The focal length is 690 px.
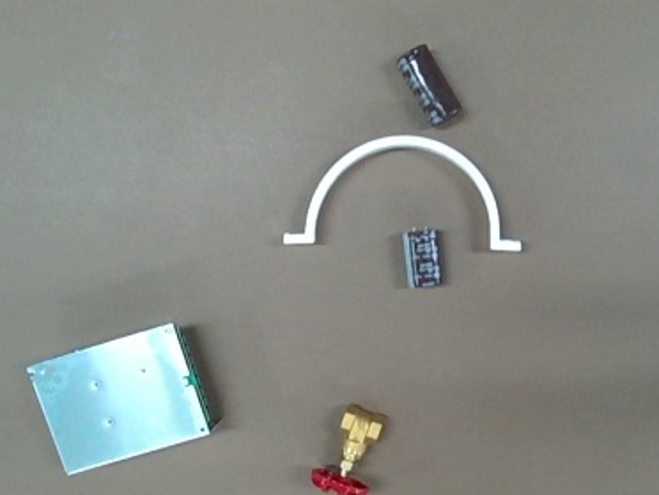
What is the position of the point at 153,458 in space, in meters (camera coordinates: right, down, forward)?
(-0.158, 0.191, 0.626)

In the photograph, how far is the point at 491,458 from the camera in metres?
0.595

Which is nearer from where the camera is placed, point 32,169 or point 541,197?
point 541,197

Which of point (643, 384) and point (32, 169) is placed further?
point (32, 169)

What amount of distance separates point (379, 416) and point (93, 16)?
42.0 cm

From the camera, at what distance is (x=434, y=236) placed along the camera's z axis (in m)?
0.567

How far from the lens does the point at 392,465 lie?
0.605 m

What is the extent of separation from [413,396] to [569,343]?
146 mm

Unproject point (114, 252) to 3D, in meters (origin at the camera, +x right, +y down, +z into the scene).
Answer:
(-0.185, 0.006, 0.620)

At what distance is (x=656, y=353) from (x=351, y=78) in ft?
1.174

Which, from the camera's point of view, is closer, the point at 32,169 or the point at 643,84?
the point at 643,84

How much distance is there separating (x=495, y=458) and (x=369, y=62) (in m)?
0.363

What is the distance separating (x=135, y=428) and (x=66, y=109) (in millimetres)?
277

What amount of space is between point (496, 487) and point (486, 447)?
3.8cm

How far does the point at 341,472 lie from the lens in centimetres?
58.5

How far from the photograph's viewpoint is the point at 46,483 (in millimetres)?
637

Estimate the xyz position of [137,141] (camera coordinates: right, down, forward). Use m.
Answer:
(-0.162, -0.090, 0.613)

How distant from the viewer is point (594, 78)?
571mm

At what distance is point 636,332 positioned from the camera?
577 mm

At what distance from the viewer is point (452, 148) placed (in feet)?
1.923

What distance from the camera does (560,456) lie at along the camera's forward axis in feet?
1.932
